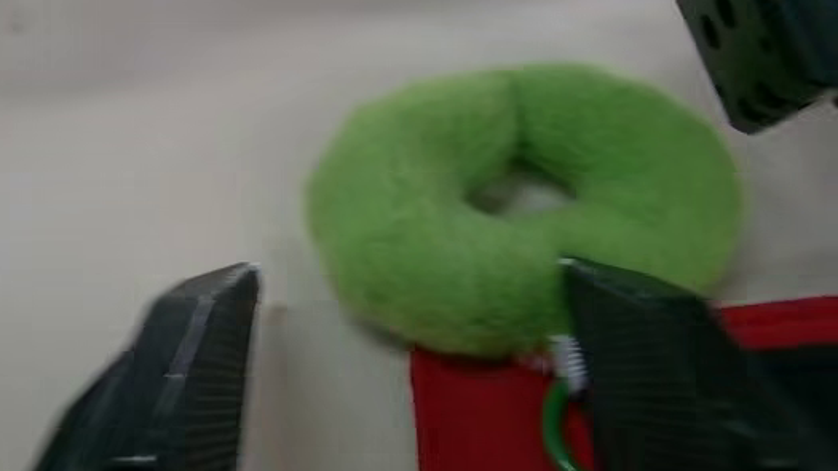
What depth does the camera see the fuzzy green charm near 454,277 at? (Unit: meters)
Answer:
0.10 m
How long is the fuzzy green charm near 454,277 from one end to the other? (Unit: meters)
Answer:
0.07 m
